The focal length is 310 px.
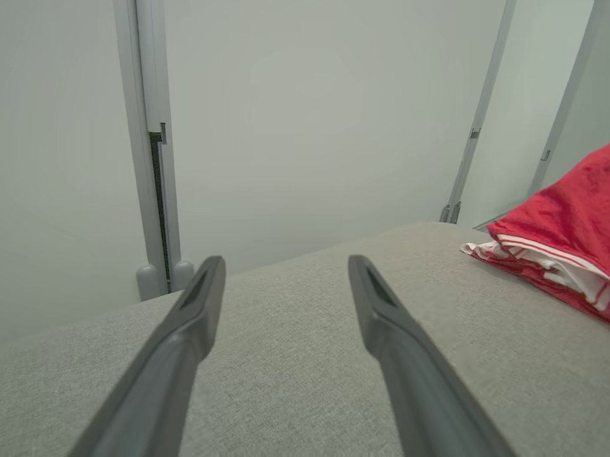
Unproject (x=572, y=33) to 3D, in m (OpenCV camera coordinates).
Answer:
(0.835, -0.611, 0.976)

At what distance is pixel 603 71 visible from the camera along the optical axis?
39.01 inches

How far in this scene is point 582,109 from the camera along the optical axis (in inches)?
40.85

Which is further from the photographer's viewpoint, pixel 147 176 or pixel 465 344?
pixel 147 176

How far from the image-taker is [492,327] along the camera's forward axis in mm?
298

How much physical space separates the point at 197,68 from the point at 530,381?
59.2 cm

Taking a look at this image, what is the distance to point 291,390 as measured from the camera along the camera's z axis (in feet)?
0.696

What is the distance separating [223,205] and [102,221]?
0.718 ft

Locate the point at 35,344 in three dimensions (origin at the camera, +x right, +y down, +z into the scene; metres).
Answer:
(-0.235, 0.101, 0.251)

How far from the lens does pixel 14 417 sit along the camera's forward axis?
178 mm

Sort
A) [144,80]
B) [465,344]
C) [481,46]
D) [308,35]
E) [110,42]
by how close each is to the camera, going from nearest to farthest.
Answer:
1. [465,344]
2. [110,42]
3. [144,80]
4. [308,35]
5. [481,46]

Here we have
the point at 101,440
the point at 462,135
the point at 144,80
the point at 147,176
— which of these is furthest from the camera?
the point at 462,135

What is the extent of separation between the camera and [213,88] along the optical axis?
1.777ft

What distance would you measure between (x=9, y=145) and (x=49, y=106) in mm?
77

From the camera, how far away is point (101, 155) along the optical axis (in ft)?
1.592

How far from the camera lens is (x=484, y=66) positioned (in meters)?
1.000

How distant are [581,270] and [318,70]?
558 millimetres

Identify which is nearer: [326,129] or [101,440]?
[101,440]

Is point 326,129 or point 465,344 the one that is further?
point 326,129

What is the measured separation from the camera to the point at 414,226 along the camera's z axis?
0.597 m

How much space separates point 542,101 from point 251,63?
1.025m

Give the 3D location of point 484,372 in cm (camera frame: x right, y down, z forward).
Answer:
(14.1, 11.4, 24.2)

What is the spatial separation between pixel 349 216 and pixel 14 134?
715 millimetres
